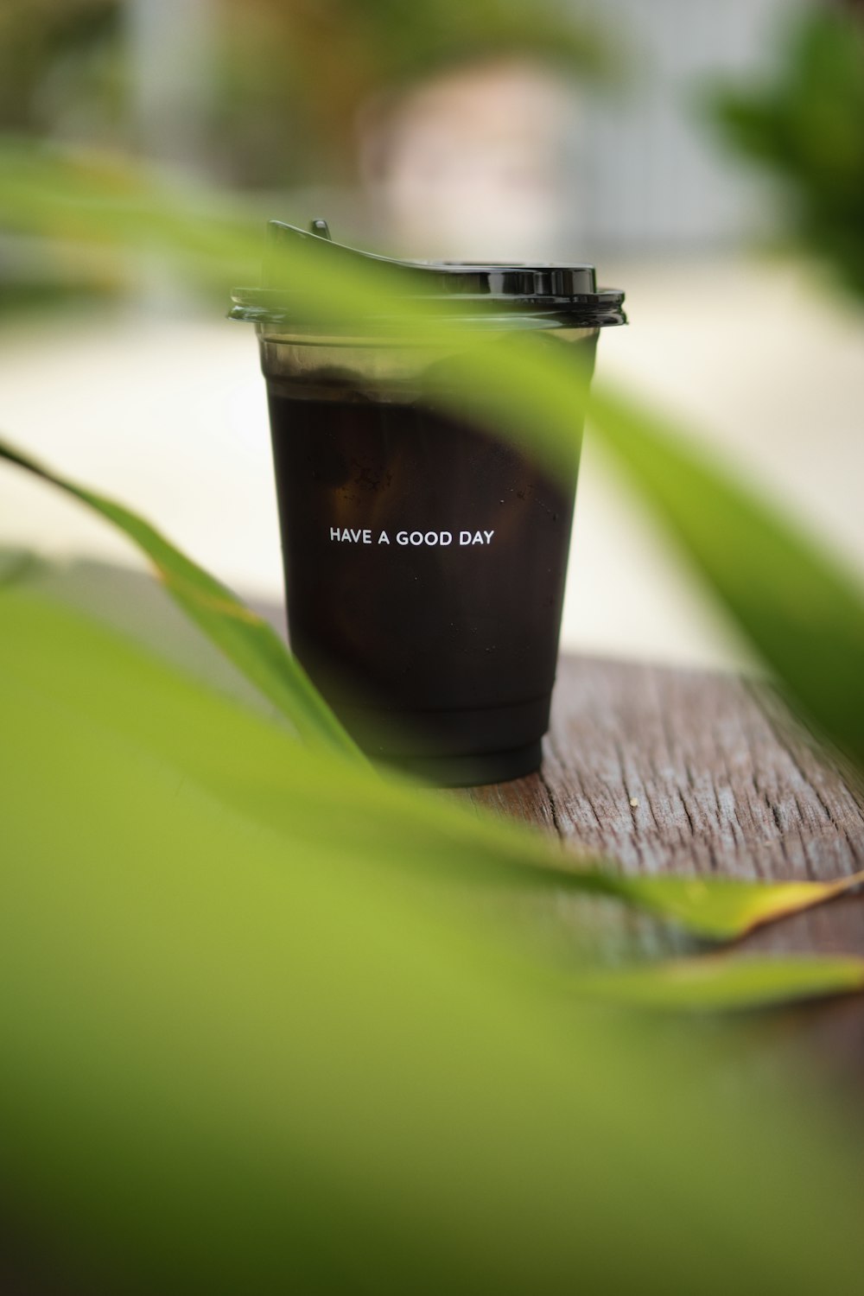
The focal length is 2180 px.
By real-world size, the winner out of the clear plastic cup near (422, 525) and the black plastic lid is the clear plastic cup.
